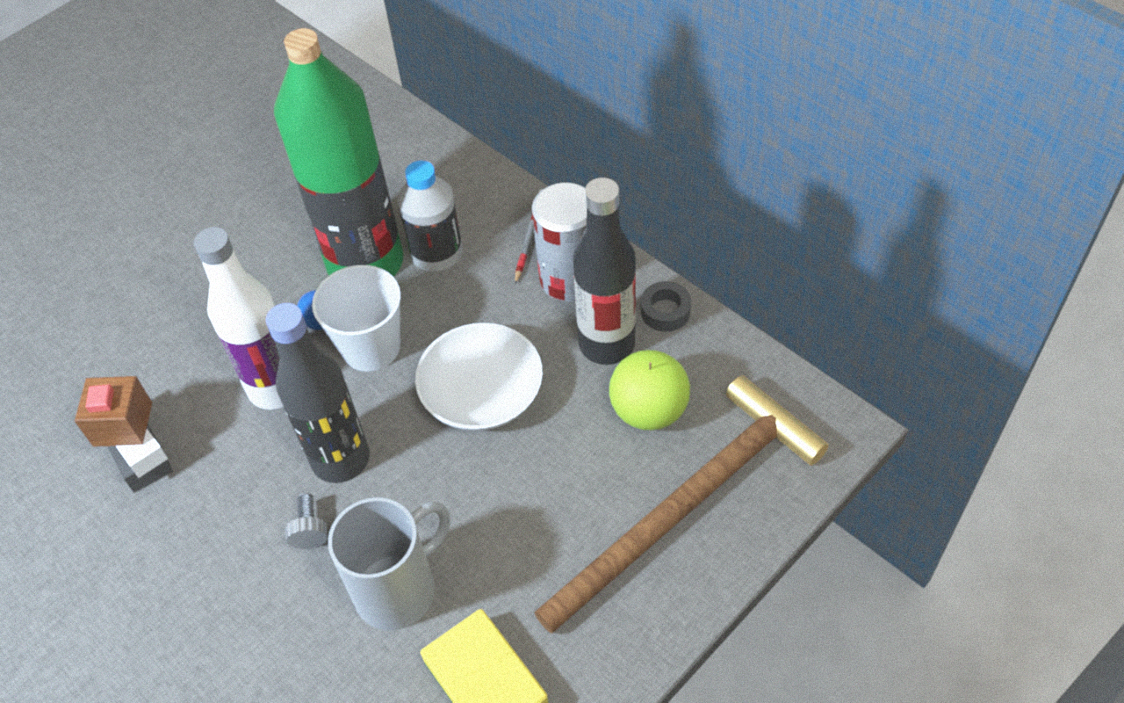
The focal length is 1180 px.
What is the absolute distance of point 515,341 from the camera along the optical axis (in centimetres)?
121.9

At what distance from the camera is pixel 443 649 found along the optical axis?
3.369 ft

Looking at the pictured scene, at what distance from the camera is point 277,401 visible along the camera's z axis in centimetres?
120.4

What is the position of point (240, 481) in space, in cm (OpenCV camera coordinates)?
(-31.8, 12.8, 116.7)

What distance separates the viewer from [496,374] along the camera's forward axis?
4.003ft

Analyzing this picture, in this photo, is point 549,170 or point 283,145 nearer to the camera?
point 283,145

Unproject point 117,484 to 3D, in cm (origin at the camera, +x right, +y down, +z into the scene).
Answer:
(-44.1, 13.2, 117.2)

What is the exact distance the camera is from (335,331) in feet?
3.818

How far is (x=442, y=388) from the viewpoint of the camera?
1210 mm

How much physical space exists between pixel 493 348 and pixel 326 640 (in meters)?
0.341

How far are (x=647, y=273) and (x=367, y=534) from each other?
434 mm

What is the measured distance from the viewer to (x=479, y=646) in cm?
102.7

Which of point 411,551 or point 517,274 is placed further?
point 517,274

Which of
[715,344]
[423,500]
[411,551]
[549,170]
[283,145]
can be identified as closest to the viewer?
[411,551]

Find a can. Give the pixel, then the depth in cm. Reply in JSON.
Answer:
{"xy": [558, 236], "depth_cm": 118.5}

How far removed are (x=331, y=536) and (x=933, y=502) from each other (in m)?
1.134

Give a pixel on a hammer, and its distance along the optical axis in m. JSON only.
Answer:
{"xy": [687, 497], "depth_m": 1.103}

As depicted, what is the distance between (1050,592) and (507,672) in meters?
1.331

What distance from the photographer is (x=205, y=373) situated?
1.244m
